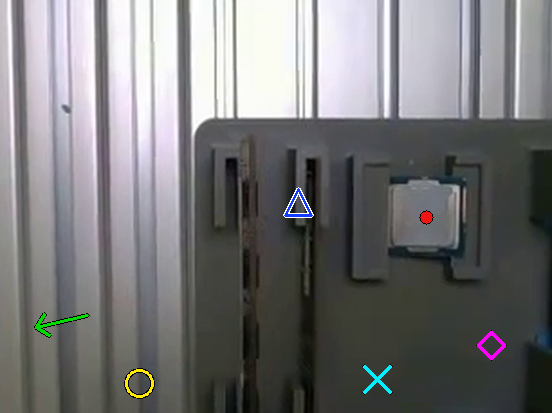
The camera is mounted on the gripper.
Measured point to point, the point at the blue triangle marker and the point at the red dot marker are 6.3 cm apart.
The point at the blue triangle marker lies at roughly 31.9 cm from the camera.
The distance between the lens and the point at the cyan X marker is 34.9 cm.
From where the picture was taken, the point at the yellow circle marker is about 34.2 cm away.
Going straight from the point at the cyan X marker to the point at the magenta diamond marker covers 5.7 cm.
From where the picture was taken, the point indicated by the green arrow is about 33.6 cm away.
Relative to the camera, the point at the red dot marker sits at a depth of 33.9 cm.
